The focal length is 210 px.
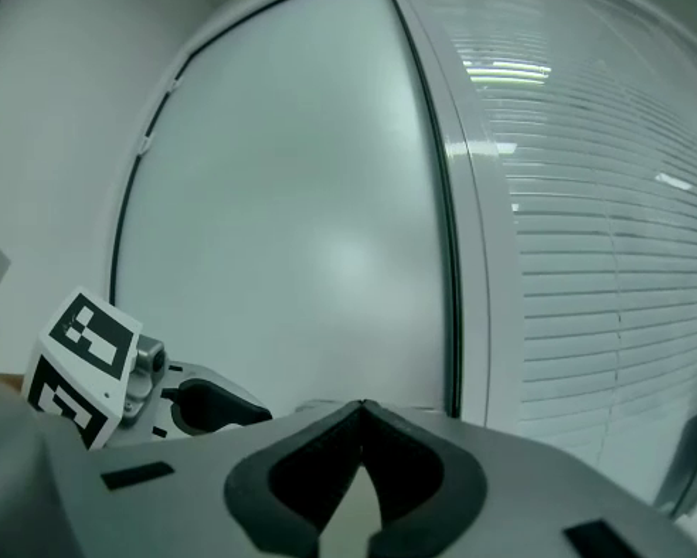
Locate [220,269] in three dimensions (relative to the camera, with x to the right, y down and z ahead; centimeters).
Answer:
(-20.4, -1.7, 31.7)

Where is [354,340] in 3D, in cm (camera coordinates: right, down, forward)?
(0.7, 6.9, 23.2)

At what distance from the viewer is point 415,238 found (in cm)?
22.4

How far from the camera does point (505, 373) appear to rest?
15.0 cm

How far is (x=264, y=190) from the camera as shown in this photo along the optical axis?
0.306 m

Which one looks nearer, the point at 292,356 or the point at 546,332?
the point at 546,332

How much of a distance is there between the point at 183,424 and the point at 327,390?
156mm

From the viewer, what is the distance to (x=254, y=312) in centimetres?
28.3

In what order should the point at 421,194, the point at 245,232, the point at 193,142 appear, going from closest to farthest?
1. the point at 421,194
2. the point at 245,232
3. the point at 193,142

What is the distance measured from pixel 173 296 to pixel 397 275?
421mm

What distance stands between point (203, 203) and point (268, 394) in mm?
356

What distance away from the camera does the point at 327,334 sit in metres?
0.243

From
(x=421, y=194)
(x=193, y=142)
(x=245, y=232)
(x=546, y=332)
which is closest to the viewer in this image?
(x=546, y=332)

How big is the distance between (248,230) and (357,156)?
0.613 ft

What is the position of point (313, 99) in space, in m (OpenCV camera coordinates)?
(-0.062, -0.301, 0.304)

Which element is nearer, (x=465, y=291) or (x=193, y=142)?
(x=465, y=291)

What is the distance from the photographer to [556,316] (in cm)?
15.4

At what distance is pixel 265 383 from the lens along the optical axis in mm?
265

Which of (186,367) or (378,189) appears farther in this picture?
(378,189)

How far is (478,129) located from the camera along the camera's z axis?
19.0 cm

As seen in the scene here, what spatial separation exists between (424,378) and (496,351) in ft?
0.264

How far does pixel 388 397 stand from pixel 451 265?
158 mm

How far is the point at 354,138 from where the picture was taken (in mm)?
267
